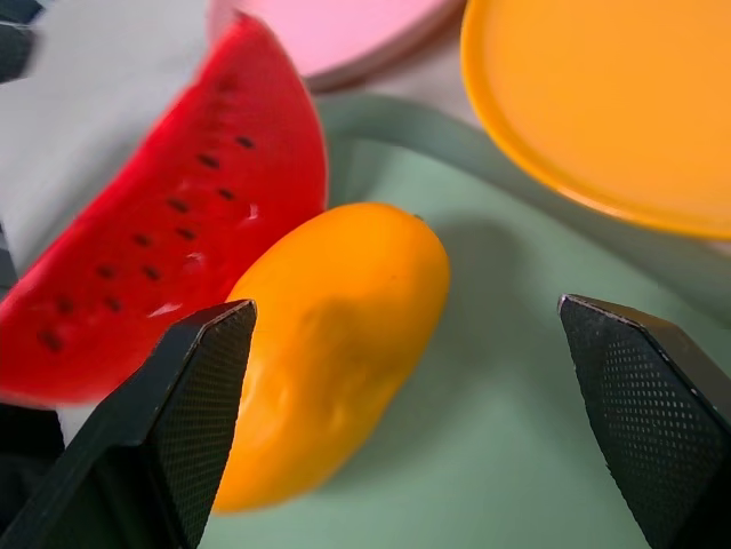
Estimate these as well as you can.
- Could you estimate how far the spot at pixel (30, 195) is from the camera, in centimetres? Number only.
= 34
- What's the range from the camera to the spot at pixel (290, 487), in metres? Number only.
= 0.12
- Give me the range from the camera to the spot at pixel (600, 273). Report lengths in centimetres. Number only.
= 13
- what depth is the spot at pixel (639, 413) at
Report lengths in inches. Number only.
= 3
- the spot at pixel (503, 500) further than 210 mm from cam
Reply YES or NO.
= NO
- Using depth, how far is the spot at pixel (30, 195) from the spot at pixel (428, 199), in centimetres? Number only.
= 32
